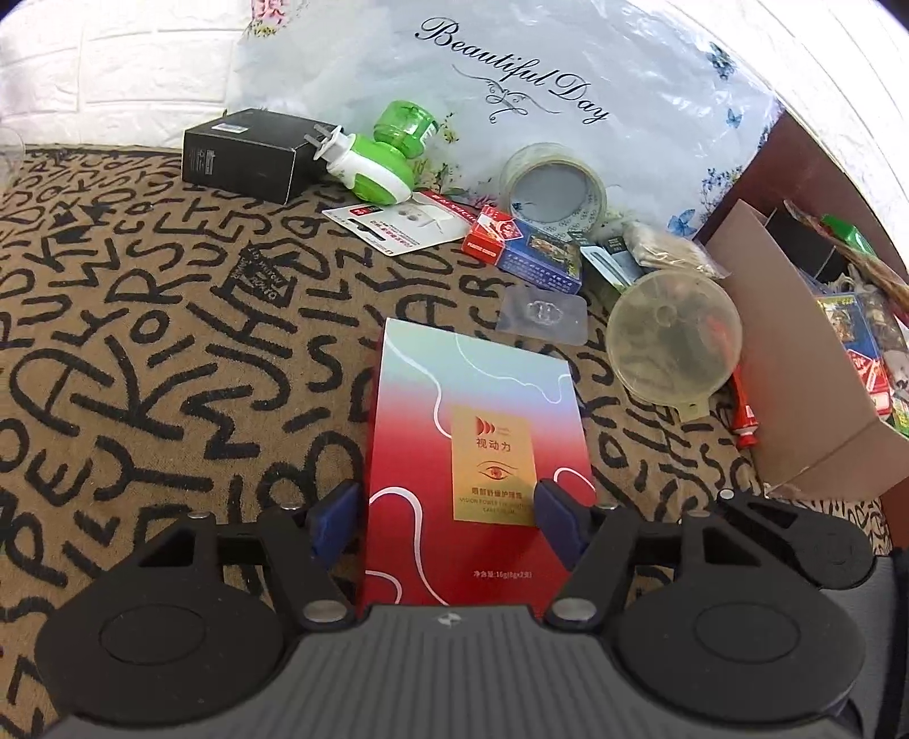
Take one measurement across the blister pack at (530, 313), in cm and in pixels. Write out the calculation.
Real size ≈ 5.6 cm
Edges: (500, 307), (588, 325)
Size in pixels = sqrt((588 - 500)^2 + (325 - 307)^2) = 90 px
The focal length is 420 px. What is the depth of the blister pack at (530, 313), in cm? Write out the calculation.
Depth = focal length * real size / size in pixels = 420 * 5.6 / 90 = 26.1 cm
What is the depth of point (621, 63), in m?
0.248
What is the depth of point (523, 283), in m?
0.291
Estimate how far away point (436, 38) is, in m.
0.248
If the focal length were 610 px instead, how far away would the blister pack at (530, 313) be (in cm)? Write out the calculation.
Depth = focal length * real size / size in pixels = 610 * 5.6 / 90 = 38.0 cm
